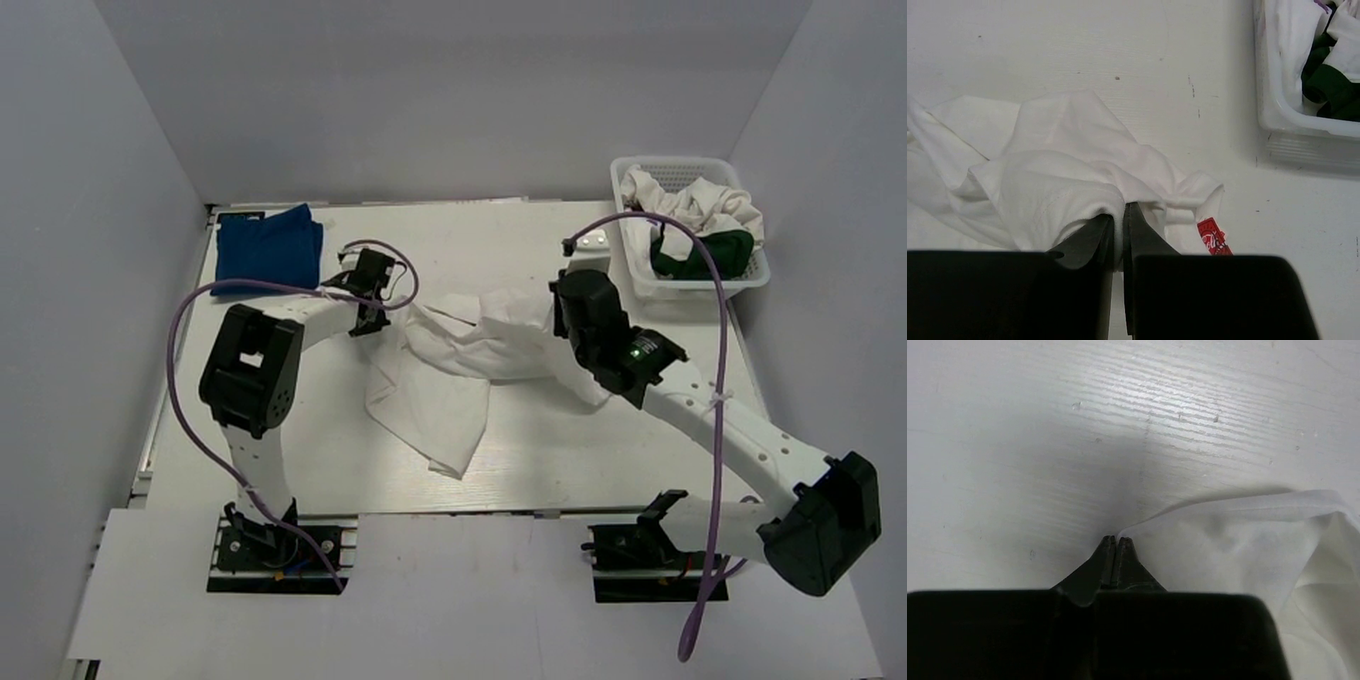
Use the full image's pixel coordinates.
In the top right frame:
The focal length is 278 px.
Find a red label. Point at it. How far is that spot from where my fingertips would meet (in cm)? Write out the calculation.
Where the fingertips would meet: pixel (1121, 205), depth ≈ 14.9 cm
Red label: pixel (1213, 237), depth ≈ 34.2 cm
Forward = object depth − fingertip depth = 34.2 − 14.9 = 19.3 cm
Right of the fingertips ≈ 10.5 cm
Down from the fingertips ≈ 6.2 cm
Straight-line distance = √(forward² + right² + down²) = √(19.3² + 10.5² + 6.2²) = 22.8 cm
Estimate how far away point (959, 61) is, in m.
0.383
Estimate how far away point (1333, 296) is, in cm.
34.9
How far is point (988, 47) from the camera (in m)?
0.392
